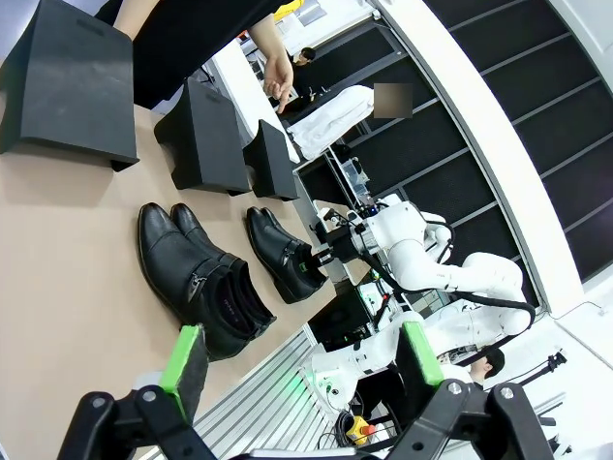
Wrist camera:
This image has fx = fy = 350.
[request] Who's closer to the camera, the spot at pixel (354, 148) or the spot at pixel (48, 324)?
[reply] spot at pixel (48, 324)
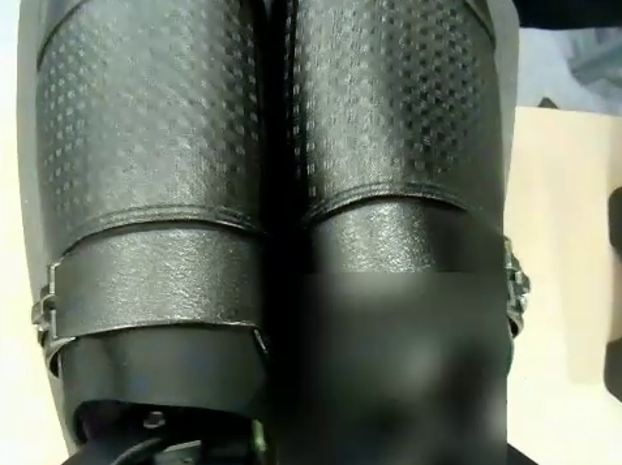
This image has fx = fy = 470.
[request] Who's closer to the camera, the spot at pixel (557, 94) or the spot at pixel (103, 159)?
[reply] spot at pixel (103, 159)
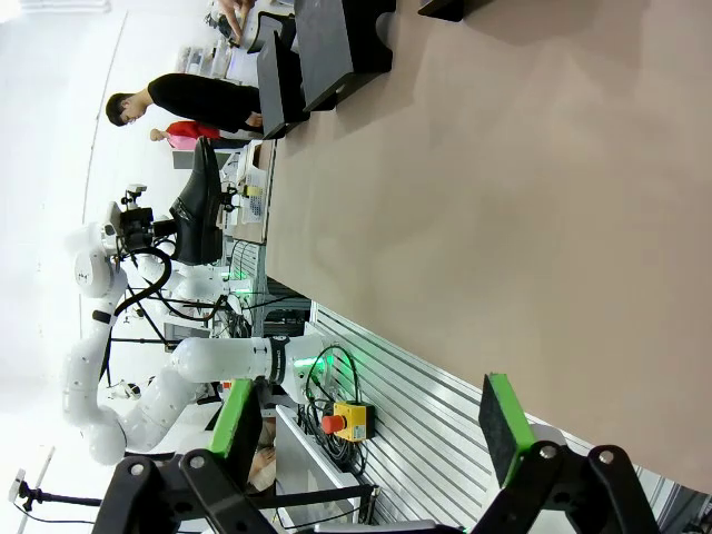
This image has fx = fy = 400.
[request] Who's closer to the camera, the spot at pixel (306, 401) or the spot at pixel (674, 474)?
[reply] spot at pixel (674, 474)
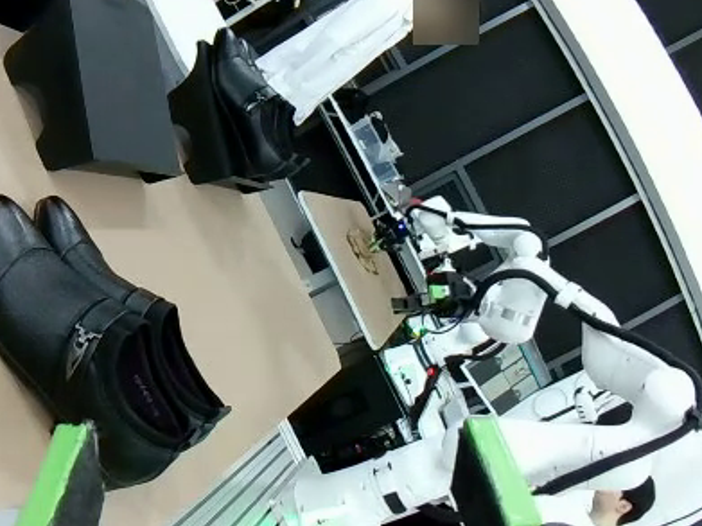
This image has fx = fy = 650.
[request] Who's closer to the camera, the spot at pixel (701, 282) or the spot at pixel (284, 169)?
[reply] spot at pixel (284, 169)
